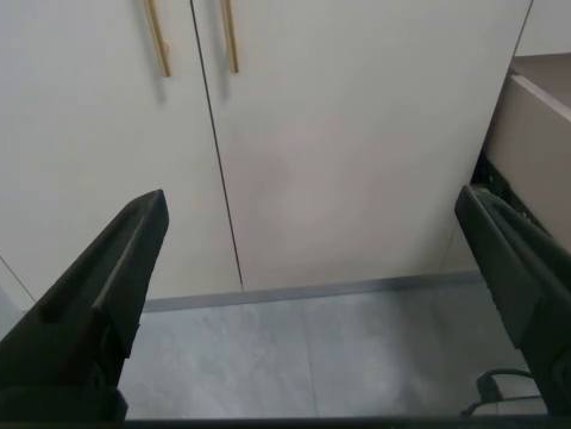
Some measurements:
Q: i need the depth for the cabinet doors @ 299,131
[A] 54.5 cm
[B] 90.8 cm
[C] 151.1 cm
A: A
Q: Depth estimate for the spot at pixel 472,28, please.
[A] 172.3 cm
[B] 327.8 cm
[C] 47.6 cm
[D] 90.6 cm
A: C
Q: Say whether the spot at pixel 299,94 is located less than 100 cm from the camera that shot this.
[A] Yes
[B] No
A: A
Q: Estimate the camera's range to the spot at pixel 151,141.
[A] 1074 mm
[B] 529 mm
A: B
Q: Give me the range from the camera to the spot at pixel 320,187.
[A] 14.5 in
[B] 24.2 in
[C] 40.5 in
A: B
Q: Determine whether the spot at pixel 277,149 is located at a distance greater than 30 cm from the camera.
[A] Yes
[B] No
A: A
